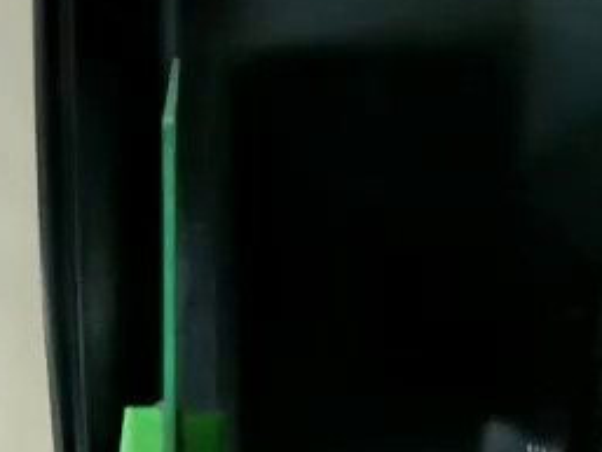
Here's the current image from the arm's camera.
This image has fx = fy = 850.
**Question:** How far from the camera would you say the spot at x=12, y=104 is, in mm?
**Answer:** Looks like 253 millimeters.

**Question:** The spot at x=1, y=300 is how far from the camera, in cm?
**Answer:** Its depth is about 28.7 centimeters.

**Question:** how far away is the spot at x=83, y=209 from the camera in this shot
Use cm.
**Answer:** 18.9 centimeters.

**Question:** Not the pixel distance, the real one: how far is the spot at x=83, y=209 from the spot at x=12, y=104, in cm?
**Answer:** About 8.4 centimeters, straight-line.

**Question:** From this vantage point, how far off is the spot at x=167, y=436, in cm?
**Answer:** Its depth is about 13.1 centimeters.

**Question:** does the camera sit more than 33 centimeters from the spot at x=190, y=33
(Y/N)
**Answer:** N

